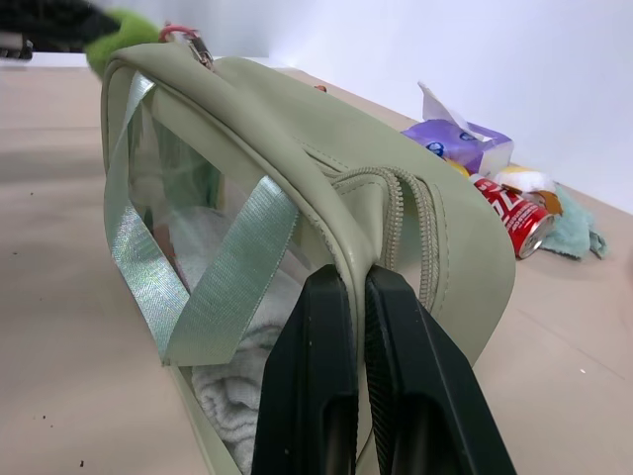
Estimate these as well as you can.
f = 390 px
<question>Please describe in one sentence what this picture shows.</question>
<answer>A black gripper holds the edge of a pale green zippered bag with a transparent panel and a shiny ribbon-like strap, while a red can, a purple package and a teal cloth lie on the surface behind it.</answer>
<question>Between the point at column 574, row 258 and the point at column 254, row 82, which is further from where the shot was taken? Answer in a sentence.</question>
<answer>Between the point at column 254, row 82 and the point at column 574, row 258, the one lying at greater depth is the point at column 574, row 258.</answer>
<question>distance camera the point at column 202, row 348
Answer in a sentence.</question>
<answer>The distance from the camera to the point at column 202, row 348 is 140 millimetres.</answer>
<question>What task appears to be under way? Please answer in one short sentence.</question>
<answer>A gripper appears to be handling a zippered bag, possibly to open or close it.</answer>
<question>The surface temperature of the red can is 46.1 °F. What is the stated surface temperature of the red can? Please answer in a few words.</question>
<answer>46.1 °F</answer>
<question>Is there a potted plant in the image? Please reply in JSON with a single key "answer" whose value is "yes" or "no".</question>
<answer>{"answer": "no"}</answer>
<question>Which is the more faraway one, the point at column 137, row 269 or the webbing strap at column 213, row 276? Answer in a sentence.</question>
<answer>Depth comparison of the point at column 137, row 269 and the webbing strap at column 213, row 276: the farther is the point at column 137, row 269.</answer>
<question>Guess how far the point at column 538, row 221 is from the lens. Answer in a sentence.</question>
<answer>The distance between the lens and the point at column 538, row 221 is 387 millimetres.</answer>
